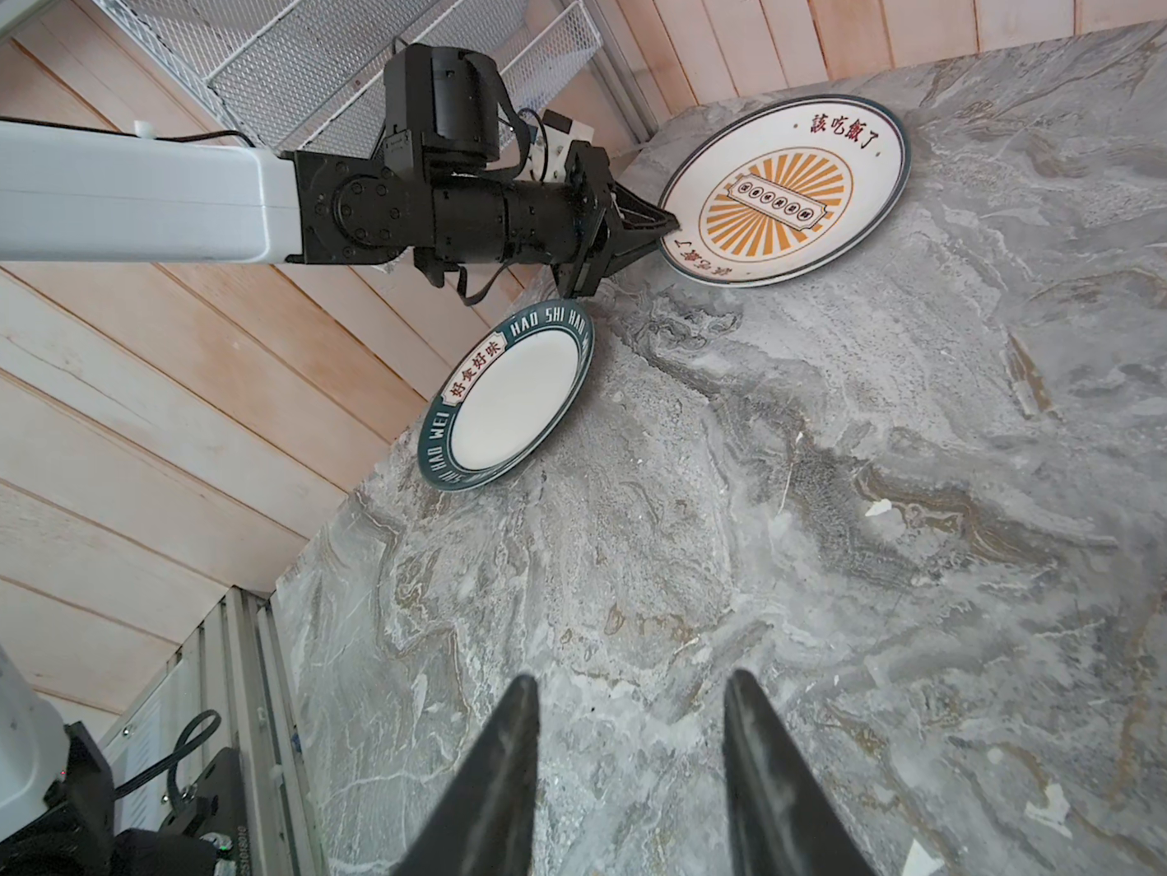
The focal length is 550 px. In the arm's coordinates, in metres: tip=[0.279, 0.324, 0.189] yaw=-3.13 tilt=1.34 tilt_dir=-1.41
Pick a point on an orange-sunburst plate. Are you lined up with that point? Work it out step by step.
Orange-sunburst plate: at (783, 202)
Going straight down, the gripper lands at: (882, 867)
Gap right in the picture ≈ 0.061 m, ignoring height (the point only appears left of the landing spot because of the viewpoint)
Gap up in the picture ≈ 0.398 m
Picture right, in the arm's axes = (cos(yaw), sin(yaw)) = (cos(-3.13), sin(-3.13)) = (-1.000, -0.012)
Picture up, in the arm's axes = (-sin(yaw), cos(yaw)) = (0.012, -1.000)
Move = gap right × picture right + gap up × picture up = 0.061 × (-1.000, -0.012) + 0.398 × (0.012, -1.000) = (-0.056, -0.399) m
Target = tip + move = (0.279, 0.324) + (-0.056, -0.399) = (0.223, -0.075) m
Length of the move = √((-0.056)² + (-0.399)²) = 0.403 m
Lined up (within 0.02 m)? 0.403 ≥ 0.02, so no
